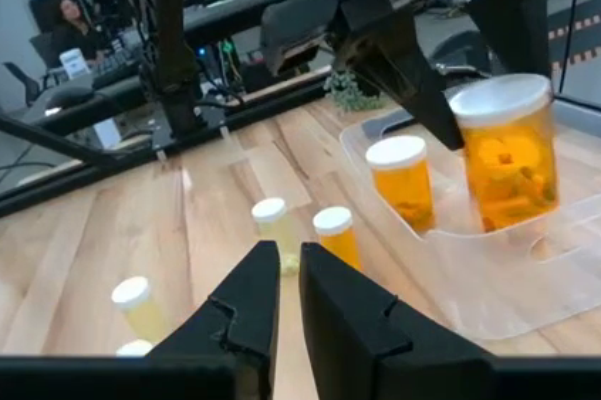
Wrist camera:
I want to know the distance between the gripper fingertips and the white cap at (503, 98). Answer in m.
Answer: About 0.182 m from the white cap at (503, 98).
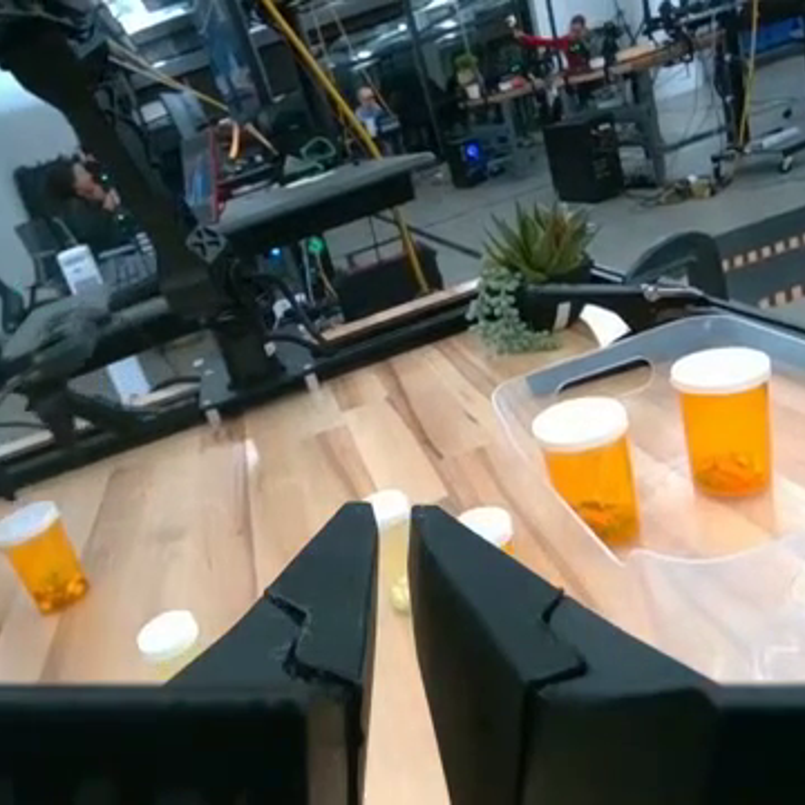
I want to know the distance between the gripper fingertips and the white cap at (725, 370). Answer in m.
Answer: About 0.327 m from the white cap at (725, 370).
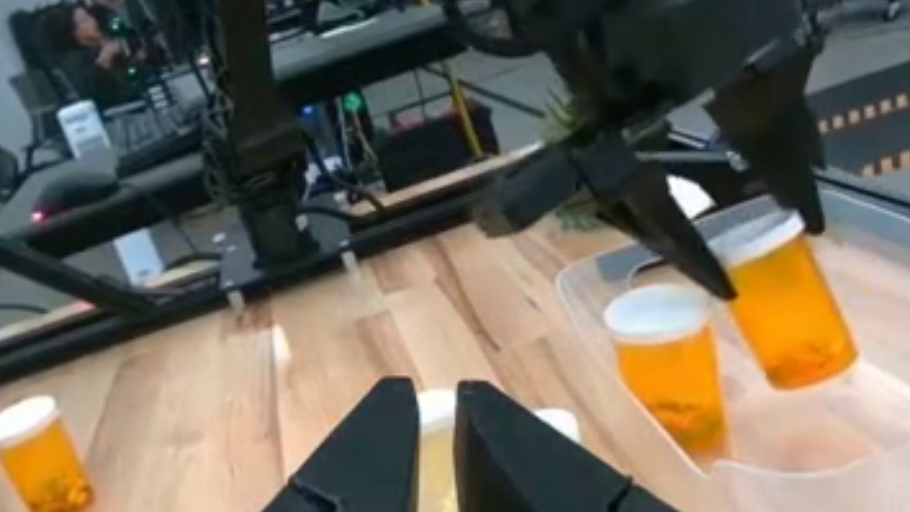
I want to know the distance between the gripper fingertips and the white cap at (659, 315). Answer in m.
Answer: About 0.277 m from the white cap at (659, 315).
